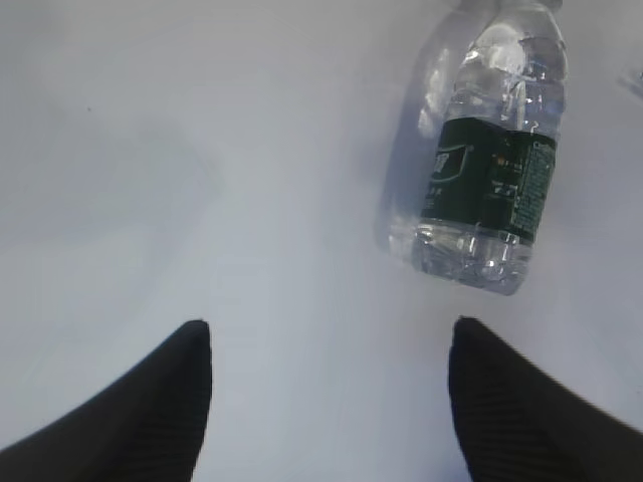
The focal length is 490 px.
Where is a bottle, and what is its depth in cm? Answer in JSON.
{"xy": [498, 140], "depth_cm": 24.4}
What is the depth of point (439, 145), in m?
0.270
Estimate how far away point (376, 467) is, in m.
0.293
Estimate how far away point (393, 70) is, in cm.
30.1
